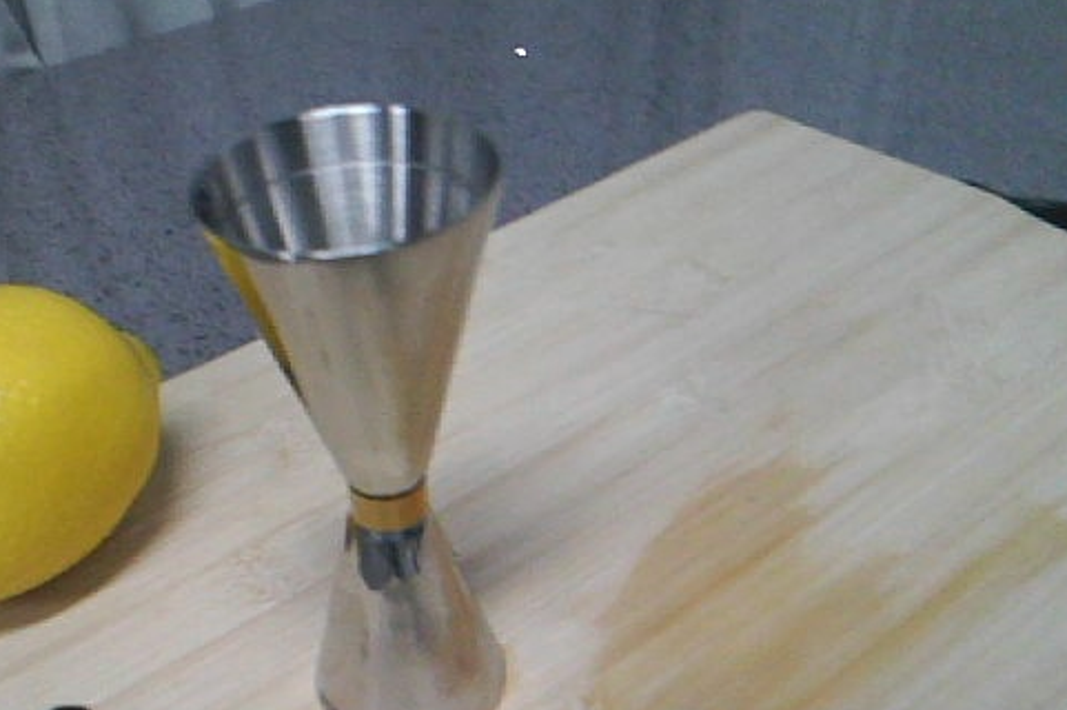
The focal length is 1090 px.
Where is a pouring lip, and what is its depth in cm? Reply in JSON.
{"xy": [271, 156], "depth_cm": 17.2}
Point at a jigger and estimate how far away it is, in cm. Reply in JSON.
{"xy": [349, 216], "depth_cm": 17.6}
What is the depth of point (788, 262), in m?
0.343
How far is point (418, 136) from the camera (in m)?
0.170
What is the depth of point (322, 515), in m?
0.277
